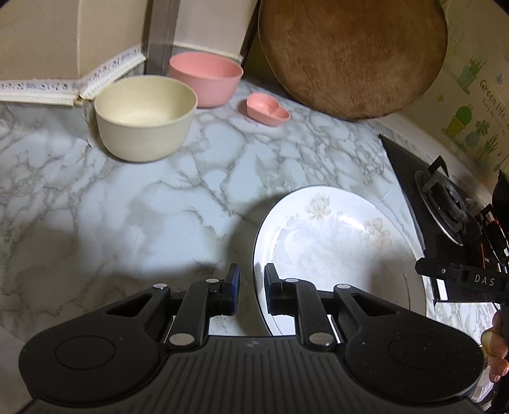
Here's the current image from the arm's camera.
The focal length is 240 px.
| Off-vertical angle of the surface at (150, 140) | 8 degrees |
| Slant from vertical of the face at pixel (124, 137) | 6 degrees |
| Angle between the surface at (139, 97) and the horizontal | 78 degrees |
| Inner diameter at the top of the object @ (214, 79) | 0.10 meters |
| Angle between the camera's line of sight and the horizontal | 48 degrees |
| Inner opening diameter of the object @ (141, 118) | 0.10 meters |
